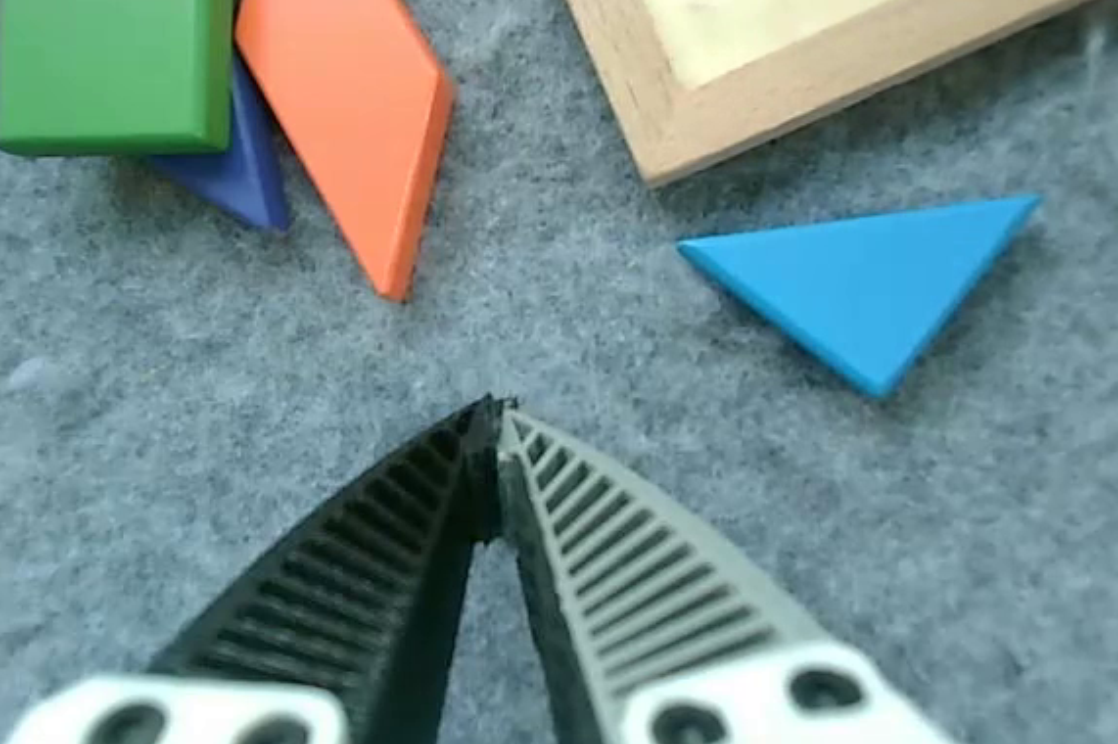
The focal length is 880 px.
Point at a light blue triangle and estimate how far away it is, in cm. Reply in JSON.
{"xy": [870, 286], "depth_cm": 11.2}
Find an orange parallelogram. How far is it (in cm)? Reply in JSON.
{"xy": [341, 61], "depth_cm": 12.9}
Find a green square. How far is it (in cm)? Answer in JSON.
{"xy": [118, 32], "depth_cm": 12.7}
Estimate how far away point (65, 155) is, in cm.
13.2
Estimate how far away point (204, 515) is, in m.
0.14
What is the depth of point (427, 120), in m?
0.13
